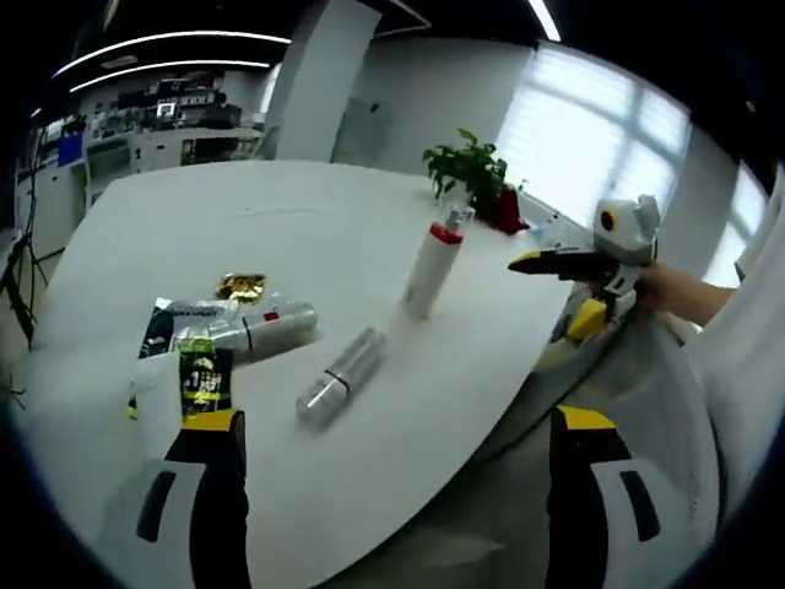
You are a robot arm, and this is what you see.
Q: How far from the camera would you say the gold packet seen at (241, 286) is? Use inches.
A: It's roughly 12.1 in from the lens.
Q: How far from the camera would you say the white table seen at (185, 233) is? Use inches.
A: It's roughly 14.0 in from the lens.
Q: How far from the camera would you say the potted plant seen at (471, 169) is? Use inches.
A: It's roughly 36.0 in from the lens.
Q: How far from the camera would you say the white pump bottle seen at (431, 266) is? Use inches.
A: It's roughly 13.1 in from the lens.
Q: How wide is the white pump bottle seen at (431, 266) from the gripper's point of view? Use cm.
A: roughly 4.5 cm
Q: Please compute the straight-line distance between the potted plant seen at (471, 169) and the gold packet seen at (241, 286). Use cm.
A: roughly 92.0 cm
